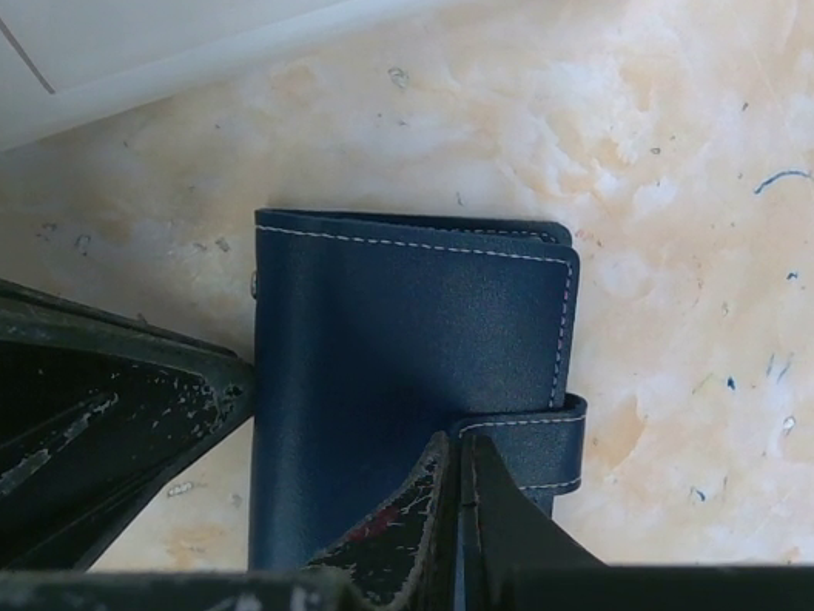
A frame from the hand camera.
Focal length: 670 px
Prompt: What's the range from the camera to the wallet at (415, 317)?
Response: Approx. 14.7 centimeters.

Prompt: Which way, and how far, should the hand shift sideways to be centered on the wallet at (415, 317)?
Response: Left: 1.1 centimeters.

